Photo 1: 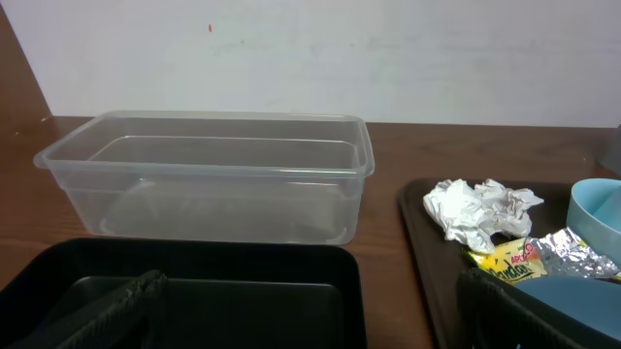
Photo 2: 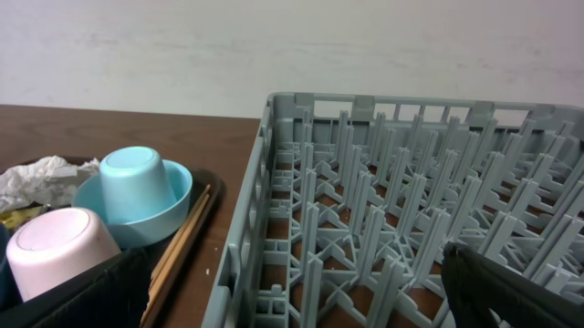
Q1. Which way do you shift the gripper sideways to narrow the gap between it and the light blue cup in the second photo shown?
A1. left

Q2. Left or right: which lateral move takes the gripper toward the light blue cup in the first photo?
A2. right

